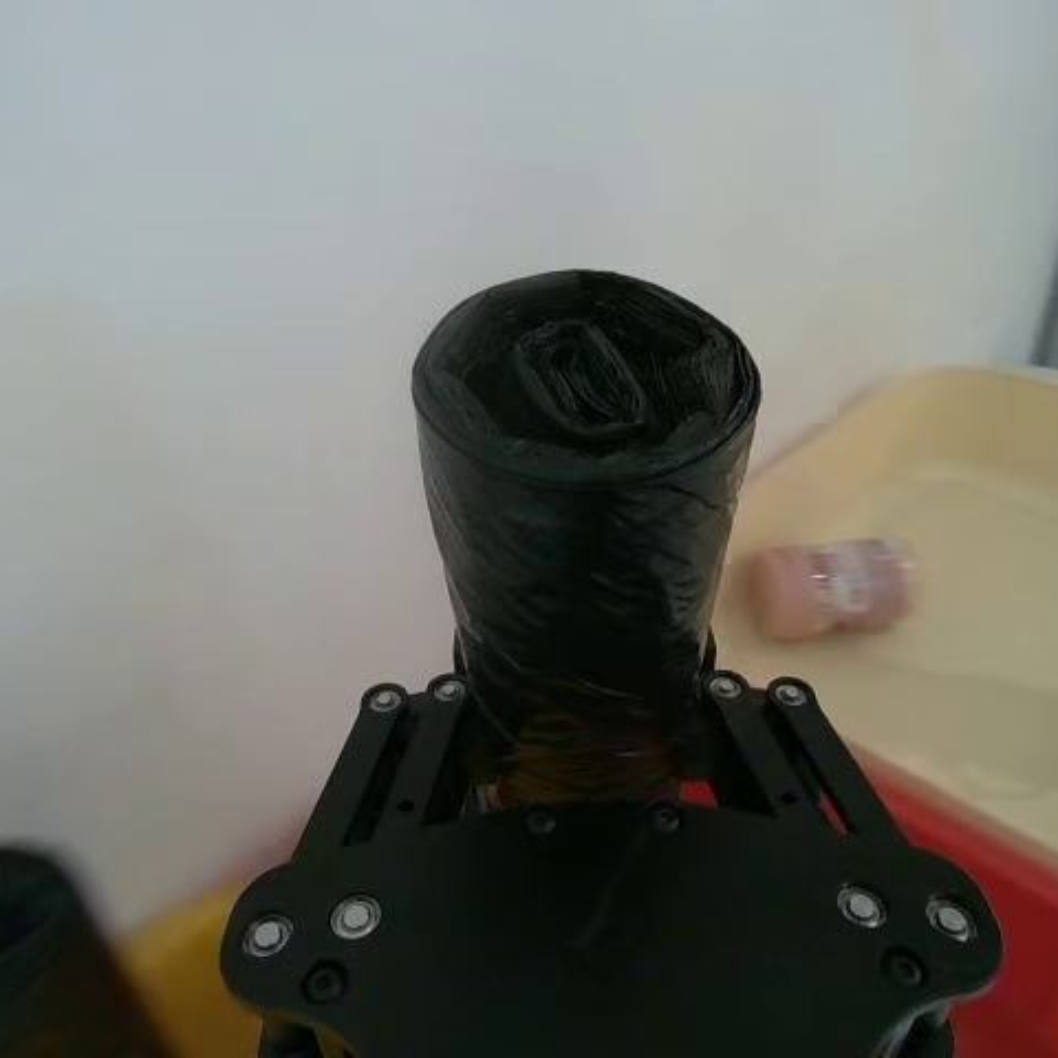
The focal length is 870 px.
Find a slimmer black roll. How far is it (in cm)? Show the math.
Pixel: (587, 402)
Edges: (437, 540), (728, 531)
Span in pixels = √((728 - 437)² + (540 - 531)²) = 291 px
Physical span ≈ 4.1 cm
Distance from the camera = focal length · physical span / span in pixels = 870 · 4.1 / 291 = 12.3 cm
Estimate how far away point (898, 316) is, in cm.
56.1
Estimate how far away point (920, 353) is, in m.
0.61
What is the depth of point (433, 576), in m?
0.32
